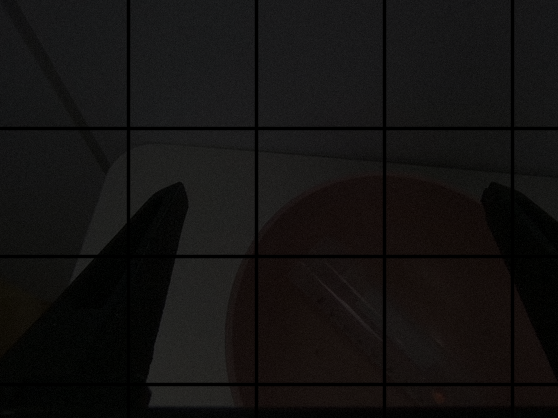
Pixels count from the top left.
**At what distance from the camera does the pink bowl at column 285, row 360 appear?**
0.195 meters

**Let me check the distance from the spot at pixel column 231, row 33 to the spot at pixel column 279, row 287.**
0.132 meters

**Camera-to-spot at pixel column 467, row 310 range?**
0.200 meters

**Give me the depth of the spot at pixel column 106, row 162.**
0.304 meters

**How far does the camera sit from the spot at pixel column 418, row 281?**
0.216 meters

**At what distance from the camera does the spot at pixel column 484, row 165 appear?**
0.281 meters

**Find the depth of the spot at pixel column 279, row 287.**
0.193 meters

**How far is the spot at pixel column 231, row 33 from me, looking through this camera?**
0.192 meters

